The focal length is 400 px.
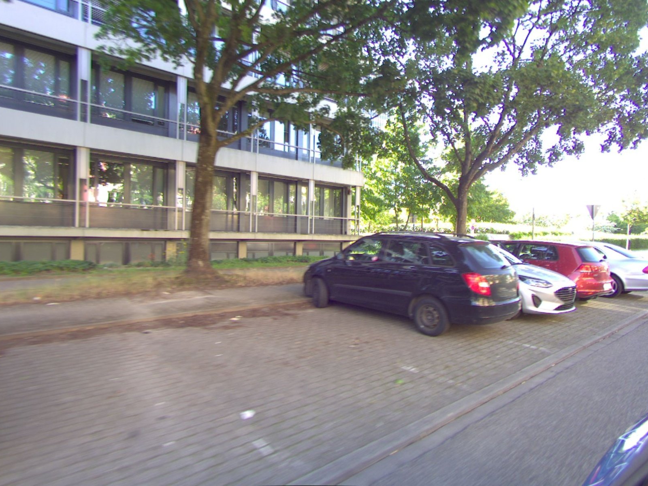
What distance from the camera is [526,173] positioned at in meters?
19.5

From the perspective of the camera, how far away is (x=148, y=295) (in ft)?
24.6

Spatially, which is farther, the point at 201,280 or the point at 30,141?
the point at 30,141

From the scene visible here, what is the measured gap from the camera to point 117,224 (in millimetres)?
16513

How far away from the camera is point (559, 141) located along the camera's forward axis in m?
18.0

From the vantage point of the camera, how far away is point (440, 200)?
24973 millimetres

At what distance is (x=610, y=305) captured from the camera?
9.43 m

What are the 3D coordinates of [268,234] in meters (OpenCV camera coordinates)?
(-2.78, -0.41, 20.12)

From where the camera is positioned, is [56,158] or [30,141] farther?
[56,158]

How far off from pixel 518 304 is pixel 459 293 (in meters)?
0.95

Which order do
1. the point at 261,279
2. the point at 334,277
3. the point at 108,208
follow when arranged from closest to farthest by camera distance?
the point at 334,277, the point at 261,279, the point at 108,208

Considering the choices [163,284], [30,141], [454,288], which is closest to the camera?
[454,288]

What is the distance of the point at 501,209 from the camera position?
184 feet

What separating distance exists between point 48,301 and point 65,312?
99 cm

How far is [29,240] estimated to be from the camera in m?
14.4

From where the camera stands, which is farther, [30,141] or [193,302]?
[30,141]

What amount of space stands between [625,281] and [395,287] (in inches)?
318

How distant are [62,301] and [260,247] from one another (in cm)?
1464

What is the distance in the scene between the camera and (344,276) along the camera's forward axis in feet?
24.5

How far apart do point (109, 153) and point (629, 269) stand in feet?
59.3

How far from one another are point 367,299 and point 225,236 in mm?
12776

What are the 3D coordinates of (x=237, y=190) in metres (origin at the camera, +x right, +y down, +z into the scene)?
(-4.43, -2.55, 20.26)

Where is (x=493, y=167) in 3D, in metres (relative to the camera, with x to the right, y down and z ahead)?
(6.98, -3.03, 16.89)
